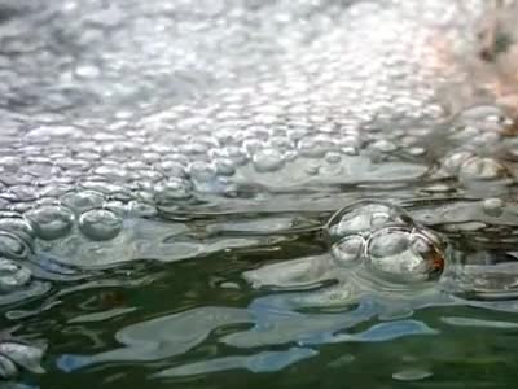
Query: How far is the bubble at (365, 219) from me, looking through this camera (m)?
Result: 0.371m.
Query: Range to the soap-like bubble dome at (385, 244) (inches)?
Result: 14.1in.
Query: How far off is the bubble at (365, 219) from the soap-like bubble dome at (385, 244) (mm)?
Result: 15mm.
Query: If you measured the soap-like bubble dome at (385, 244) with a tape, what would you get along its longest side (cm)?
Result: 3.0cm.
